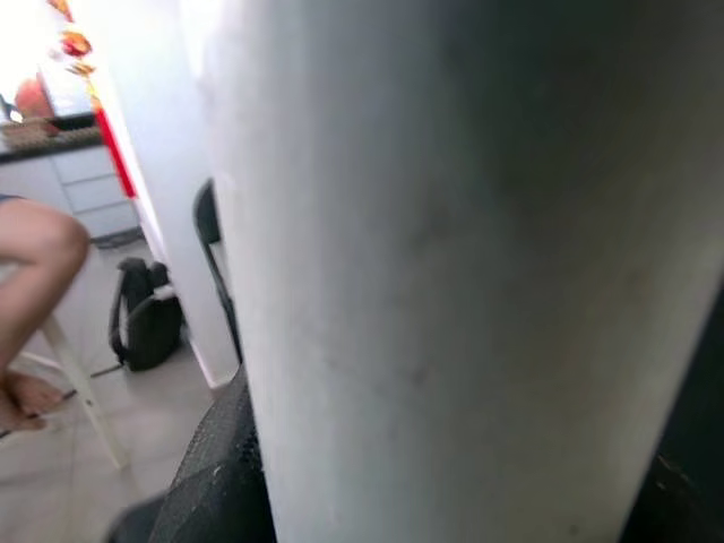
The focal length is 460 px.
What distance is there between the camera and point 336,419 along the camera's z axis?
5.5cm

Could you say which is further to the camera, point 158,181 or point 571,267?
point 158,181

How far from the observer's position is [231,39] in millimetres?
45

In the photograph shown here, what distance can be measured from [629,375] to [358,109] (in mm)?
42

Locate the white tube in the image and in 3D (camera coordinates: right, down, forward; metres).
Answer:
[453,261], at (0.009, 0.000, 0.045)

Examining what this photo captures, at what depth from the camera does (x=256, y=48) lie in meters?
0.043

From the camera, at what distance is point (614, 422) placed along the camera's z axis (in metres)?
0.055

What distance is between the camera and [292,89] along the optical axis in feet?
0.142

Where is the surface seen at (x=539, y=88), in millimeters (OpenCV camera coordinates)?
(15, -15, 39)

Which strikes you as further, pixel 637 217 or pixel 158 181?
pixel 158 181

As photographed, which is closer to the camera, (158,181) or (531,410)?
(531,410)

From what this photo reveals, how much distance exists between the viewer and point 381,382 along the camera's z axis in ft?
0.170

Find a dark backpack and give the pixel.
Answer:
(146, 321)

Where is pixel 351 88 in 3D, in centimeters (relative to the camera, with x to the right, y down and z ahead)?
(-0.1, -1.6, 4.1)

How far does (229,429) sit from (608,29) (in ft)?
0.208

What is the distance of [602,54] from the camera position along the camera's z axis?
3.8 cm

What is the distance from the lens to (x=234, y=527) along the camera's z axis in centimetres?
5.8

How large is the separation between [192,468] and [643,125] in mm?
65

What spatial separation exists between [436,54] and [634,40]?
16 mm
